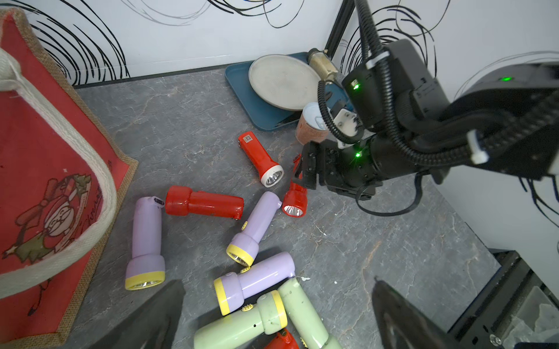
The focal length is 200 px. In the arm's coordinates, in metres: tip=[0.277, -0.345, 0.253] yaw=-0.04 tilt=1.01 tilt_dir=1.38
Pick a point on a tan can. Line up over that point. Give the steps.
Tan can: at (310, 124)
Spot straight below the gripper: (243, 293)
Offset right in the image ~ 0.113 m
Offset up in the image ~ 0.293 m
Image right, in the arm's axes = (cos(yaw), sin(yaw)) = (cos(-0.04), sin(-0.04)) = (0.999, -0.040)
Image up, in the arm's axes = (-sin(yaw), cos(yaw)) = (0.040, 0.999)
Move = offset right * image right + offset up * image up = 0.113 * (0.999, -0.040) + 0.293 * (0.040, 0.999) = (0.125, 0.288) m
Goal = tip + move = (0.277, -0.345) + (0.125, 0.288) = (0.402, -0.057) m
Distance to move = sqrt(0.125**2 + 0.288**2) = 0.314 m
Lined up before the move (within 0.02 m)? 0.314 >= 0.02, so no
